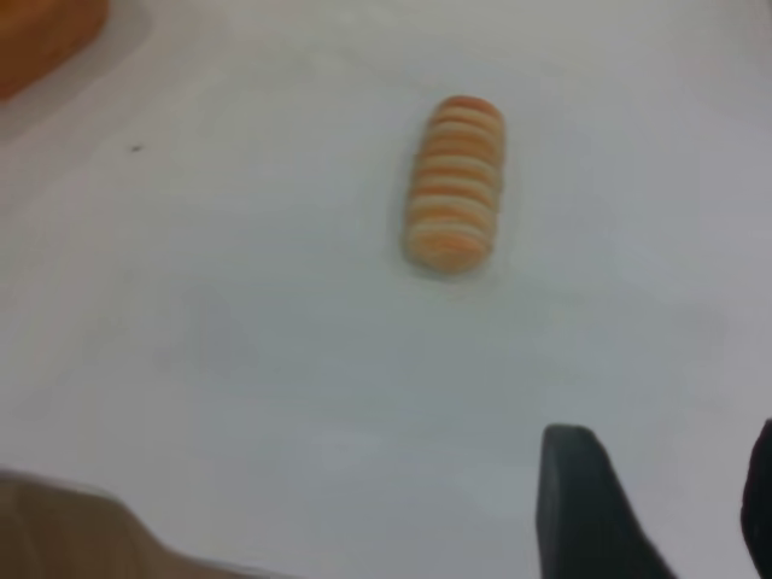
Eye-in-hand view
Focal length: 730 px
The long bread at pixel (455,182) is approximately 6.3 centimetres in width.
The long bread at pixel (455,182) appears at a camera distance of 49.0 centimetres.
